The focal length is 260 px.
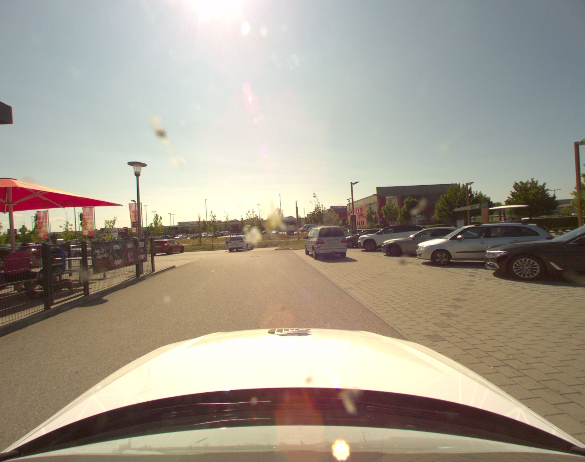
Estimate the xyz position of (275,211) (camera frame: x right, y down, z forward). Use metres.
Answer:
(-4.09, -4.68, 61.99)

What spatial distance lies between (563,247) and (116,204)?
13.3m

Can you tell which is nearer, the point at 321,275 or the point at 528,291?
the point at 528,291

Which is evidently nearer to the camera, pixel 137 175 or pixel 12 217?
pixel 12 217

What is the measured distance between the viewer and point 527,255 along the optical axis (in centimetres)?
692

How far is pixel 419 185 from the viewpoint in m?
72.9

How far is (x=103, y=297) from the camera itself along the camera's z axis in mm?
6290

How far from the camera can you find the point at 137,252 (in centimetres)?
853

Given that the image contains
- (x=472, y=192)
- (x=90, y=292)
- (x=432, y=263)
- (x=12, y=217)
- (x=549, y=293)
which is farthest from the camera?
(x=472, y=192)

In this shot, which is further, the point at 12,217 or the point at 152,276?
the point at 152,276

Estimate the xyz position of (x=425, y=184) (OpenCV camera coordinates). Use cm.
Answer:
(3658, -1256, 7294)

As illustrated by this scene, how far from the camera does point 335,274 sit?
29.8 ft

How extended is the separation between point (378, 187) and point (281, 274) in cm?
6829

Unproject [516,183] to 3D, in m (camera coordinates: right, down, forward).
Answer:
(30.17, -6.36, 35.99)

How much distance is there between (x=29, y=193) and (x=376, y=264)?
1259cm

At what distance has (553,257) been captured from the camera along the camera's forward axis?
663cm

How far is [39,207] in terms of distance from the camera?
349 inches

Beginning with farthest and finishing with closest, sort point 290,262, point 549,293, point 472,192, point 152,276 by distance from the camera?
point 472,192, point 290,262, point 152,276, point 549,293

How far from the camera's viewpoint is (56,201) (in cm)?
859

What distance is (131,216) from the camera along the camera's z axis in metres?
33.9

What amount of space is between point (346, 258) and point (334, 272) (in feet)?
13.6

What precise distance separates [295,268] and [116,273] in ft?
22.5

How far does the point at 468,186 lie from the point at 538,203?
41.5 ft
